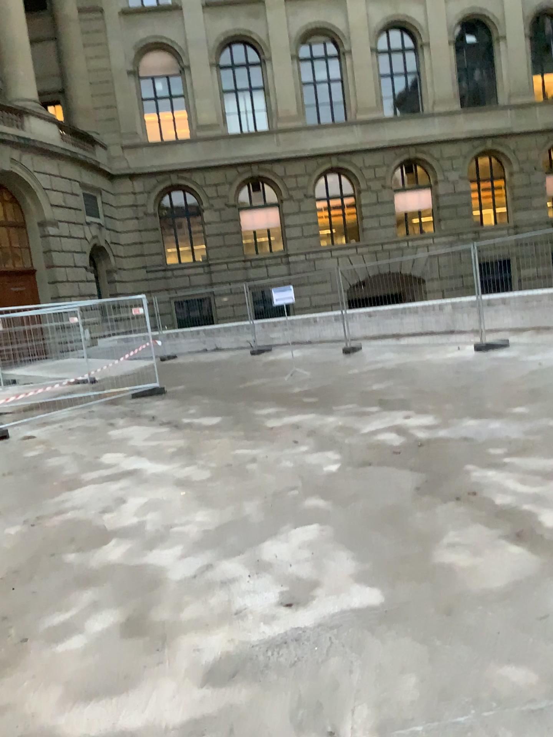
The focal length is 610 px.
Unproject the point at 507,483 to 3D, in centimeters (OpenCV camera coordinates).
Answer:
(158, 84, 416)

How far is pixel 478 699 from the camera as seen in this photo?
207cm

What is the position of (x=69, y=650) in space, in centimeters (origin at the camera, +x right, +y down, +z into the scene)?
(-93, 131, 275)

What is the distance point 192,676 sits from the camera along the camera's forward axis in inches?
95.6

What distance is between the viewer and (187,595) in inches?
124

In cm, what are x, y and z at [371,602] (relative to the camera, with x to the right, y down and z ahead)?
(45, 112, 283)

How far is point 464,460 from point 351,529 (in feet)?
4.78

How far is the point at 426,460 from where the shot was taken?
16.2 feet

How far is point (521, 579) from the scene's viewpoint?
9.39 ft

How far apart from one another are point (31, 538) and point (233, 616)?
7.14ft

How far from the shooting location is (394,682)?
222 cm

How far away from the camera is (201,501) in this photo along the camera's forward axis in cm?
477

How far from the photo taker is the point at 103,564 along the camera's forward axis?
3.73m

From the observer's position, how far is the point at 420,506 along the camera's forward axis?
399 centimetres

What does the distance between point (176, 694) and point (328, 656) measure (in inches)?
24.0
